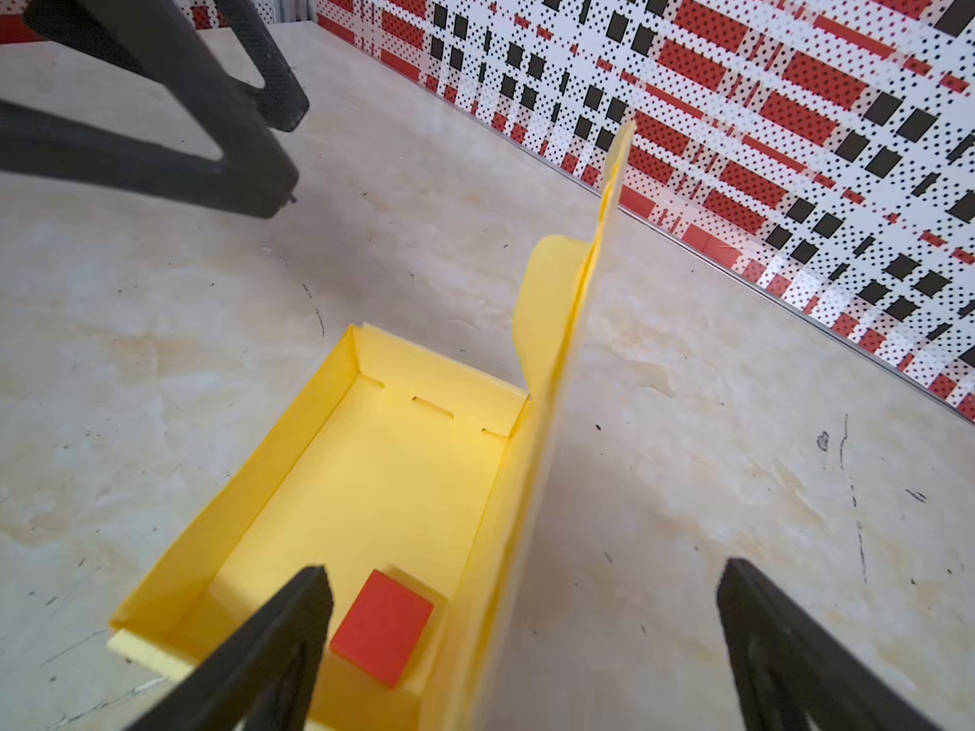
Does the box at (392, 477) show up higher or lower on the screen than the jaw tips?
higher
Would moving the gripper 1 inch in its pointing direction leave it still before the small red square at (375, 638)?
yes
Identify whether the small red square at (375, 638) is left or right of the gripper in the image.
left
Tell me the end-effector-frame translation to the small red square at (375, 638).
2.2 inches left, 3.5 inches down, 1.8 inches forward
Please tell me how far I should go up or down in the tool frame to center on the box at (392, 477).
2.9 inches down
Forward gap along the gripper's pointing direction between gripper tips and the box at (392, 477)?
4.5 inches
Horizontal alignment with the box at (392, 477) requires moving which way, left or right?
left
